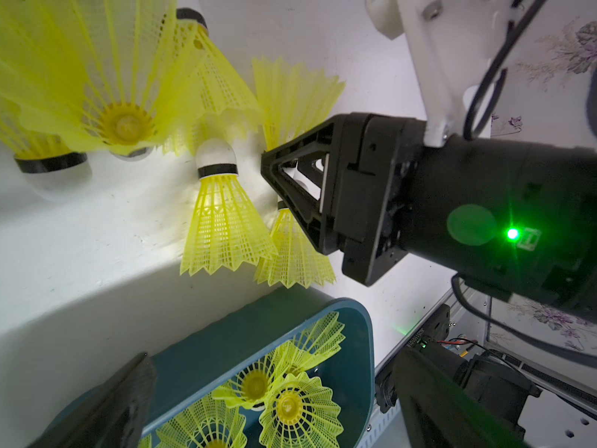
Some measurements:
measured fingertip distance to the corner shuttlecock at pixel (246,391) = 12 cm
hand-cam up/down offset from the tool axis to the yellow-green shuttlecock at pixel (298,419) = Down: 16 cm
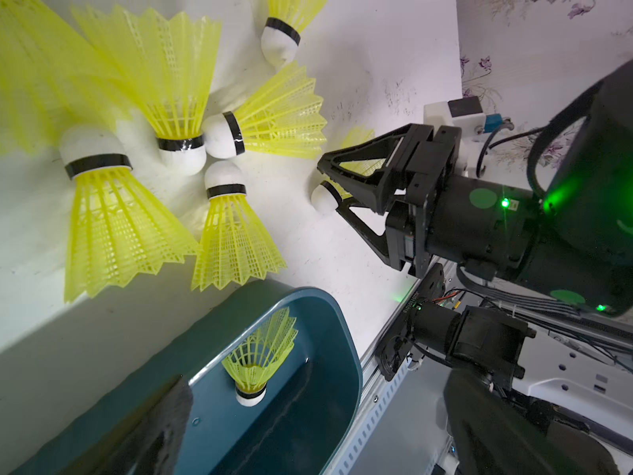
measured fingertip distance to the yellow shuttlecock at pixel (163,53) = 15 cm
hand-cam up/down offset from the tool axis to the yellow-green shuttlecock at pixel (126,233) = Up: 3 cm
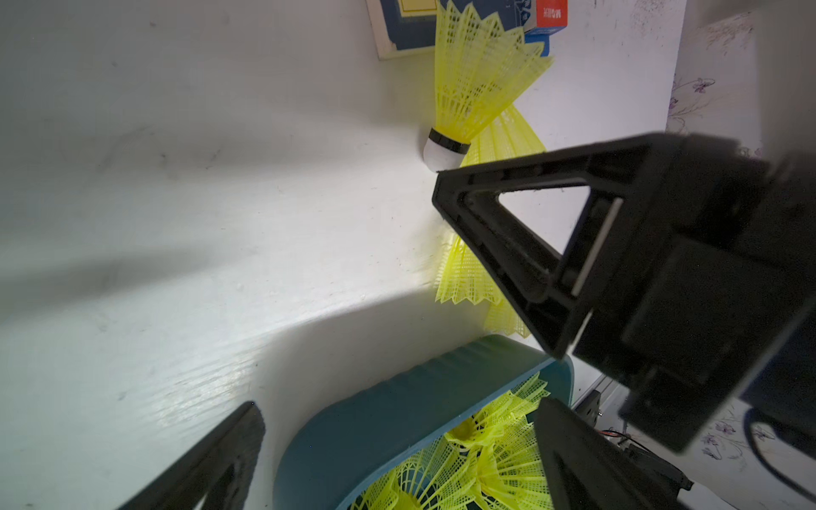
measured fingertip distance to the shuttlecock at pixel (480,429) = 15 cm
